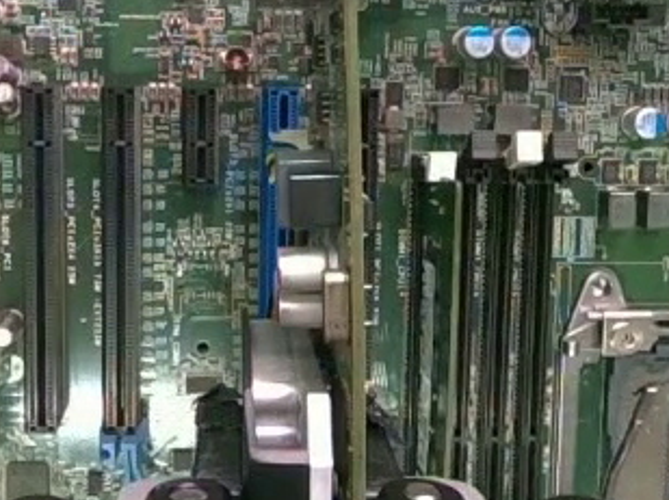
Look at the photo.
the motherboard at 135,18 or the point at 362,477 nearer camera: The point at 362,477.
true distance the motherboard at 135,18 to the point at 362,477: 14 cm.
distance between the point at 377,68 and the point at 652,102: 7 cm.
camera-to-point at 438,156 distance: 21 cm.
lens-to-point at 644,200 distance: 23 cm.
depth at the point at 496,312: 24 cm.
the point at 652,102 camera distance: 23 cm.
